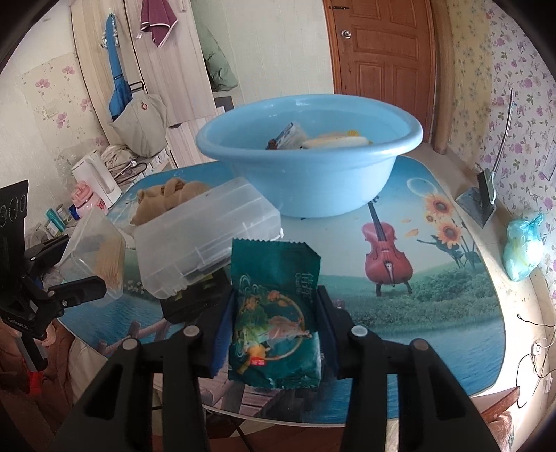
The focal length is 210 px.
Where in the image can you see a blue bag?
[523,247]

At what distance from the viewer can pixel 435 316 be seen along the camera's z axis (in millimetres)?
125

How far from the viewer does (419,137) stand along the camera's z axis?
140 millimetres

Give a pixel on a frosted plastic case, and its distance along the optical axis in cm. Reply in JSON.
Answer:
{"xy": [205, 236], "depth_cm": 14.1}

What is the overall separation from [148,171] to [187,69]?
0.489 meters

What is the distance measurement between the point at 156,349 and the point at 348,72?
172.3 centimetres

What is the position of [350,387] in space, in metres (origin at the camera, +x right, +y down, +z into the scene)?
(0.049, 0.099, 0.107)

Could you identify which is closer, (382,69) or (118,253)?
(118,253)

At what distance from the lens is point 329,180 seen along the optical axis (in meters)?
0.161

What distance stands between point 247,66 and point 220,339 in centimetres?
166.8

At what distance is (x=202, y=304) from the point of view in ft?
0.475

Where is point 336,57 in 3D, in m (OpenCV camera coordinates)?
(0.428, -1.245, 1.073)

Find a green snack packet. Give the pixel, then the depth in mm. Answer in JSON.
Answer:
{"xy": [275, 313], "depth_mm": 98}

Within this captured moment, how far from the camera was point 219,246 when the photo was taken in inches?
5.59

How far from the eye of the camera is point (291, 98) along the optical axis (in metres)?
0.296

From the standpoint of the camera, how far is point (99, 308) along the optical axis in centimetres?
17.5

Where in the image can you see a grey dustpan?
[481, 198]

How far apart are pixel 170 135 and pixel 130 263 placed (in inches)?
36.82

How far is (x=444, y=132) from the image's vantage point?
1.154m

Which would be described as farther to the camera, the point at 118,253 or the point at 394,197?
the point at 394,197

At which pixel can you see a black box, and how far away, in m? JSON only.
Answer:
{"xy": [189, 303], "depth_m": 0.143}

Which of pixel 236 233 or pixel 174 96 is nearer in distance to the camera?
pixel 236 233

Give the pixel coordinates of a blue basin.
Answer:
(309, 167)
